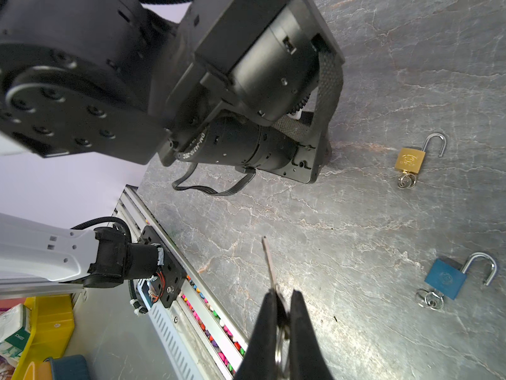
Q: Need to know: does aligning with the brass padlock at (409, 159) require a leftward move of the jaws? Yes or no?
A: no
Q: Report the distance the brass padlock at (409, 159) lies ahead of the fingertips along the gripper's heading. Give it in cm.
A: 16.0cm
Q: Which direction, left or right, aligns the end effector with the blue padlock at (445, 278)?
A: right
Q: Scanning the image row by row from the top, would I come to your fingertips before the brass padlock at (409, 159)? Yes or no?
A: no
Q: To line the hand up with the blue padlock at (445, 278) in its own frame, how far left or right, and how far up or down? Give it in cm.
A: right 15.4cm; down 7.4cm
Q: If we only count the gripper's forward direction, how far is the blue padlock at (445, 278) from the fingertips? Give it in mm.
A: 75mm
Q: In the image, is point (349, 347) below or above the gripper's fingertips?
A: below
